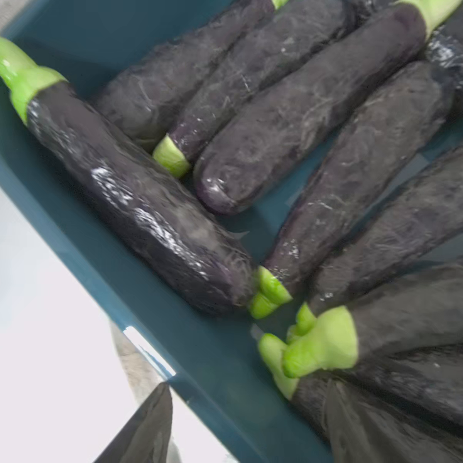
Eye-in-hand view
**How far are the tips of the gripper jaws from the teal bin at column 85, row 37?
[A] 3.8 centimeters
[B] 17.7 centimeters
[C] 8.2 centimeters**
B

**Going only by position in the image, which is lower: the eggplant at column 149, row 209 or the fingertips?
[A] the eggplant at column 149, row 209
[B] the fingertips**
B

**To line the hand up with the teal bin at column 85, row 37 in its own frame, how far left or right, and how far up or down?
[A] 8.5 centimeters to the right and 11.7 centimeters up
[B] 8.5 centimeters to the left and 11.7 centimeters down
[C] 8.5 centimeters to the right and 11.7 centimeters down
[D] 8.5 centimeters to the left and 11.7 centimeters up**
D

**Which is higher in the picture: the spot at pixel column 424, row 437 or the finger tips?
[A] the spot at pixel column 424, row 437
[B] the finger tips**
B

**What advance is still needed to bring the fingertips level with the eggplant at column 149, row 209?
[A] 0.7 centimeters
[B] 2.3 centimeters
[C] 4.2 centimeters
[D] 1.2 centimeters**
C

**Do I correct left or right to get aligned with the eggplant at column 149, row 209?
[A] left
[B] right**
A

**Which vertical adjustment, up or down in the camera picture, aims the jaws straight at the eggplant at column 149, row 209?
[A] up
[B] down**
A

